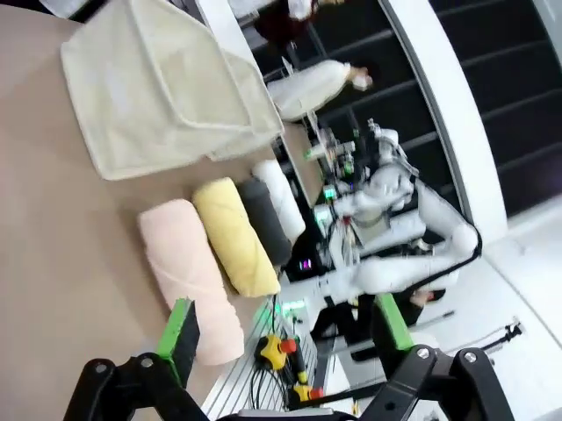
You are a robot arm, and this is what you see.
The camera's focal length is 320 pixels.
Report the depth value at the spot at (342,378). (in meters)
1.30

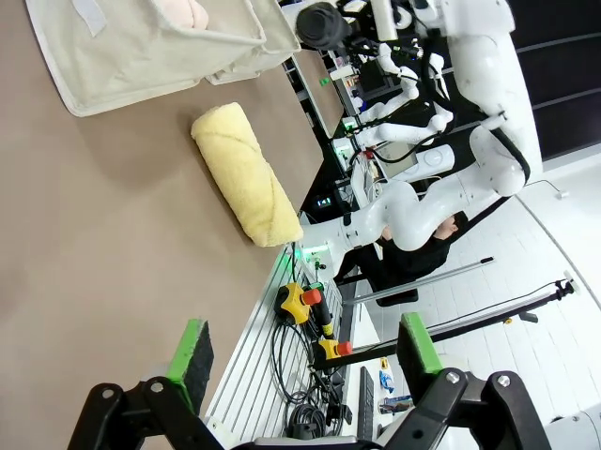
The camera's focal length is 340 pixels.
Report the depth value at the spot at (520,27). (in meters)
3.04

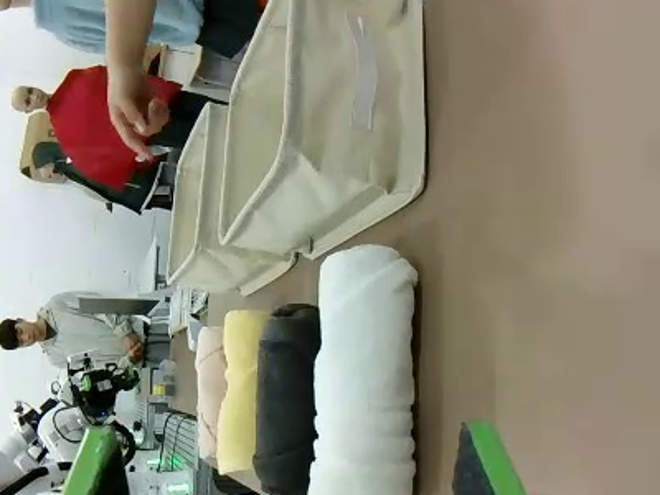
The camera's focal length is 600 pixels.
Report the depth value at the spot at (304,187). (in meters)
0.50

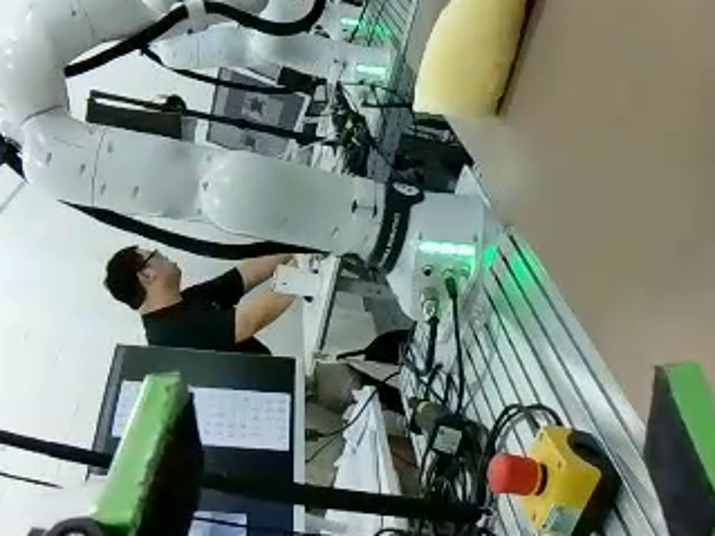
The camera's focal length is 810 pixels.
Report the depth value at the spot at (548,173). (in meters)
0.60

